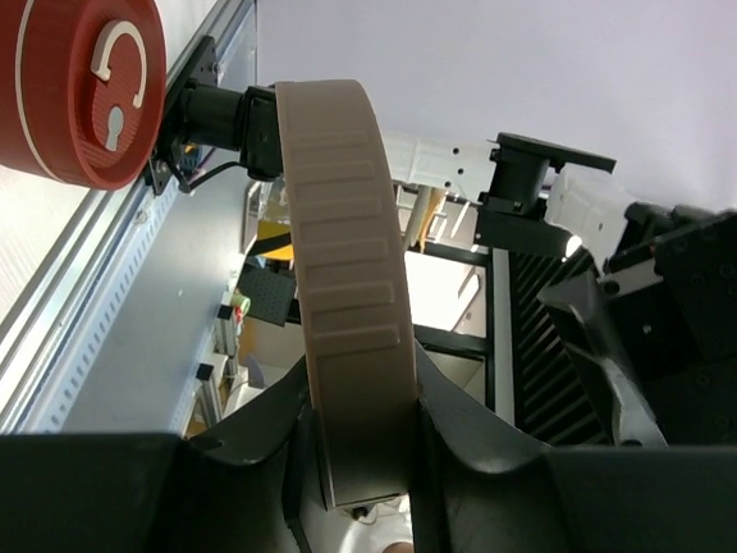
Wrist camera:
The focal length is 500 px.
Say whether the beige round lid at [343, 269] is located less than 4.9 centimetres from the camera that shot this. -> nope
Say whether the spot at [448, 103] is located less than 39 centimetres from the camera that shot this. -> nope
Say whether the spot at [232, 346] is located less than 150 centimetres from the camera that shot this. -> yep
